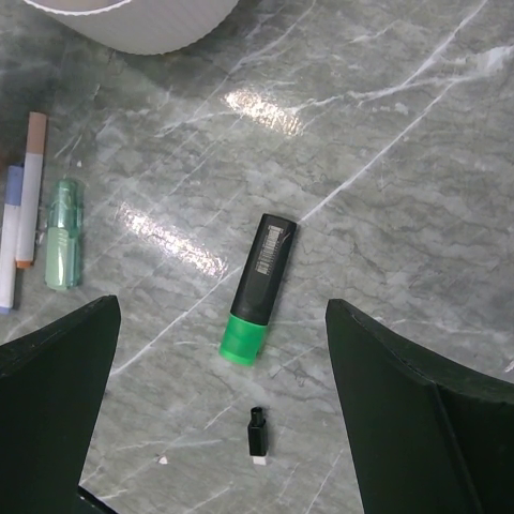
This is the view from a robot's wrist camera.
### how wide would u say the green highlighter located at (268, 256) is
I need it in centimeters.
2.6

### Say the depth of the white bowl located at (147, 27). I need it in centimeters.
22.5

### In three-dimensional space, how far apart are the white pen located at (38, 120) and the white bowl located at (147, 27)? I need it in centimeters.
13.9

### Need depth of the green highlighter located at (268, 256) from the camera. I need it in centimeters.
28.0

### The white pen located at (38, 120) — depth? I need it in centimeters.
31.7

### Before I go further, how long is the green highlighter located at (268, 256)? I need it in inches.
4.1

